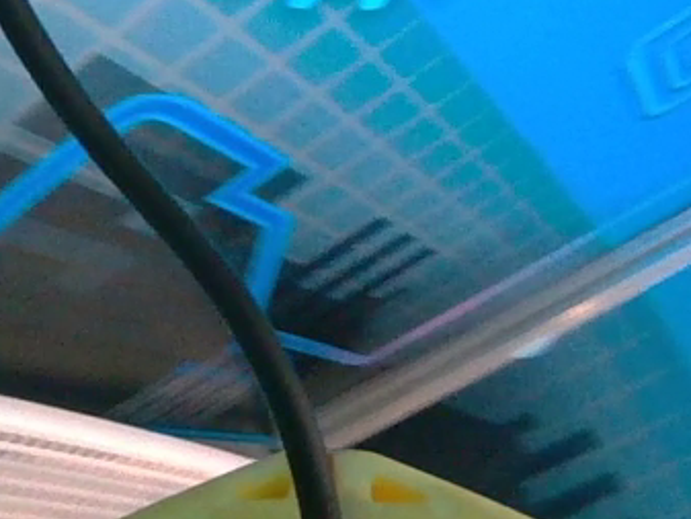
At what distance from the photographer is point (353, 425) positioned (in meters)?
0.866

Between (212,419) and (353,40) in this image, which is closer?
(353,40)

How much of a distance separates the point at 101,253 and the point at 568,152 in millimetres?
328

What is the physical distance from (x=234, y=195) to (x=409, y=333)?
35.9cm

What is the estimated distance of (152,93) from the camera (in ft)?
1.161

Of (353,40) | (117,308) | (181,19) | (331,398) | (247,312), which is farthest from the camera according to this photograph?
(331,398)

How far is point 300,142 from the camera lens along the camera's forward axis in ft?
1.421

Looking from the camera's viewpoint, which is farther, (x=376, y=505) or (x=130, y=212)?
(x=130, y=212)

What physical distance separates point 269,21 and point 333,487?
11.88 inches

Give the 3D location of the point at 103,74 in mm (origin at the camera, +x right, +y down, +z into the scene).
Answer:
(-103, -79, 332)

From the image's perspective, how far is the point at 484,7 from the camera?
1.285 ft

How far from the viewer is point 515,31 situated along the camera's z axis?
0.420 meters

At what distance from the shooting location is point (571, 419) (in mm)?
788

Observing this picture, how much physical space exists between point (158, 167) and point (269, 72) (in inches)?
3.09

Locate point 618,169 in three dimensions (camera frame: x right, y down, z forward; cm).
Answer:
(21.2, -7.1, 62.4)

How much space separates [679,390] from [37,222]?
0.593 m

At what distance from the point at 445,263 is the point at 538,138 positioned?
6.17 inches

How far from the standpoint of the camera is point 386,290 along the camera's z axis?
0.663m

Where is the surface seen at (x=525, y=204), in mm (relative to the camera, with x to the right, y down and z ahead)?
(137, -43, 614)

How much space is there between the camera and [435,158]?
50.3cm

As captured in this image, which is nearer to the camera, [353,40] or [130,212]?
[353,40]

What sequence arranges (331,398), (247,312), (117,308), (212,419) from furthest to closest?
(331,398) → (212,419) → (117,308) → (247,312)

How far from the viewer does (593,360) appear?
0.789 metres
